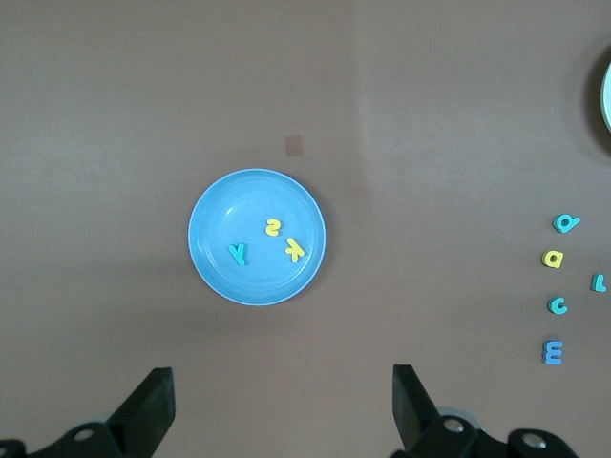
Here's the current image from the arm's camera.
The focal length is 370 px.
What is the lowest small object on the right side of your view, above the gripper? It is a blue toy letter E.
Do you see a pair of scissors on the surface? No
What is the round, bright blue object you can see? A plate
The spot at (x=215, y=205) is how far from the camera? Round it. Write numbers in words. Twenty-one inches
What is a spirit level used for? It is used to check whether a surface is perfectly horizontal or vertical.
